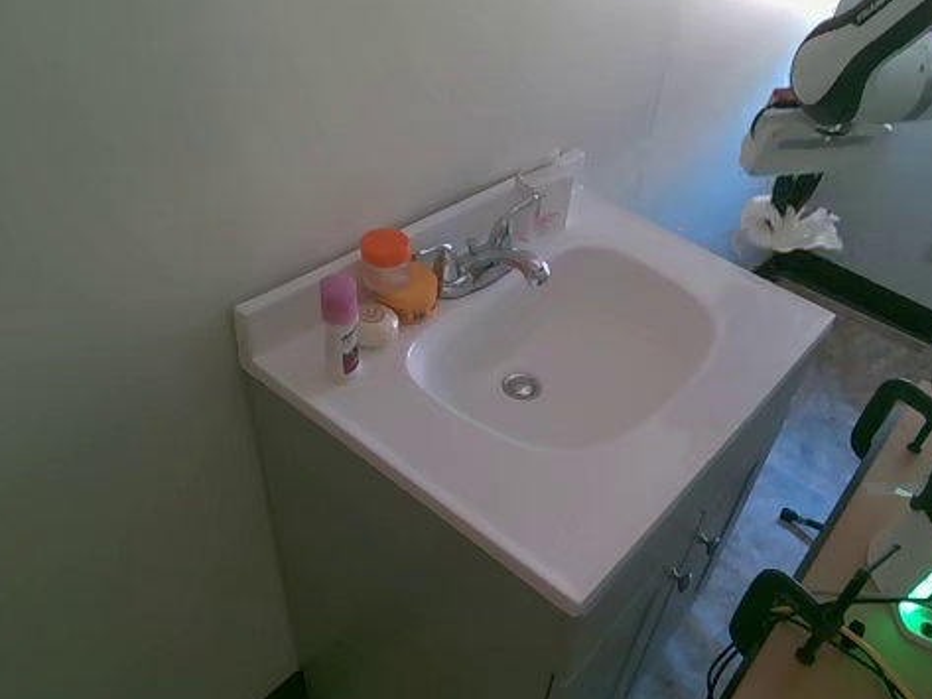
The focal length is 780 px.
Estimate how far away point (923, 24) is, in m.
0.676
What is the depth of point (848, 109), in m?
0.771
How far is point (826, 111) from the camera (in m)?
0.779
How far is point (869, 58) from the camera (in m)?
0.722
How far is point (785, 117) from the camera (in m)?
0.924
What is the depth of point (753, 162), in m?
0.944
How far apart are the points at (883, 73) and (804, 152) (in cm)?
20.5
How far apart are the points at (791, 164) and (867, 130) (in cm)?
9.7
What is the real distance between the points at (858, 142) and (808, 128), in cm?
9.1
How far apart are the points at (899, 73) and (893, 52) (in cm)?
6.1
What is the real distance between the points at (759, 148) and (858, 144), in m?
0.148
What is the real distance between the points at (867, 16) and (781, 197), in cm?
31.6
